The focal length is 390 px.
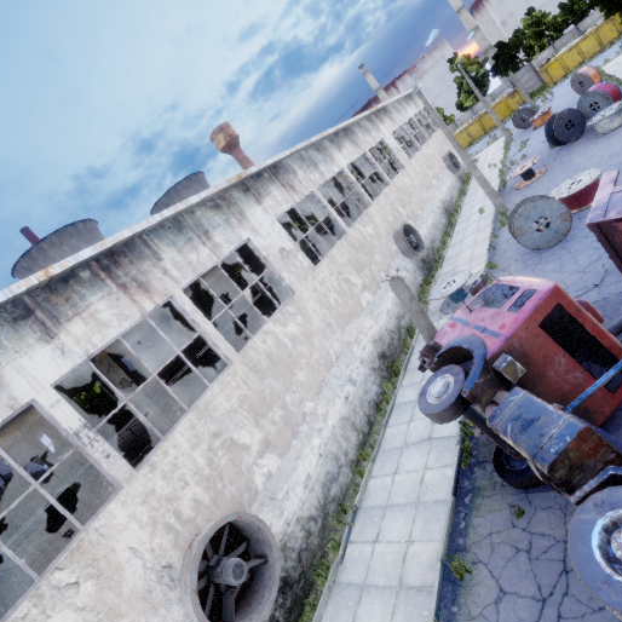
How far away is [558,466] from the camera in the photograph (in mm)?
5158

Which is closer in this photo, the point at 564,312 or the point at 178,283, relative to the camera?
the point at 564,312

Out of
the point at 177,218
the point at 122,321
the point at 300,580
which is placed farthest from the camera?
the point at 177,218

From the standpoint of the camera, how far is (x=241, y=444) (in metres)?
10.5

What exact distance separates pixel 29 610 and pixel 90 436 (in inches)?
112

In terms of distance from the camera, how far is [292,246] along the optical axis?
1527 centimetres

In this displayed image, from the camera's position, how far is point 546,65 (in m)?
46.0

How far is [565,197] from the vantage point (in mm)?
16828

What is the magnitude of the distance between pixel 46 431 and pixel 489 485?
79.0 feet

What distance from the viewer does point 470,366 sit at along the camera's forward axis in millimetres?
8730

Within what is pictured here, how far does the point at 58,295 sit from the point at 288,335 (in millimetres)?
6839

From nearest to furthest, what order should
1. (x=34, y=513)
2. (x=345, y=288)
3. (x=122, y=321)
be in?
(x=122, y=321)
(x=345, y=288)
(x=34, y=513)

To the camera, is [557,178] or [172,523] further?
[557,178]

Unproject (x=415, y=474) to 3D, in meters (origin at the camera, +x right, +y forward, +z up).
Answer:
(2.84, 10.97, -4.45)

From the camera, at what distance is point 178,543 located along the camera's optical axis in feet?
28.1

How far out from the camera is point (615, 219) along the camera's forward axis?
8.18 metres

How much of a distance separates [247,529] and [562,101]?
45.1 metres

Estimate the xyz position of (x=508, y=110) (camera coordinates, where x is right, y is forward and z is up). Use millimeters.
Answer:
(25731, 50013, 26294)

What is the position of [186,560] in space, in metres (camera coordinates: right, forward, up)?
(-2.64, 8.39, -5.23)

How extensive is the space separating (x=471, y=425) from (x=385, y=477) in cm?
291

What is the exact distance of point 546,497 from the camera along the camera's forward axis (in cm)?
806

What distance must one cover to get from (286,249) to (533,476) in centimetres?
1040
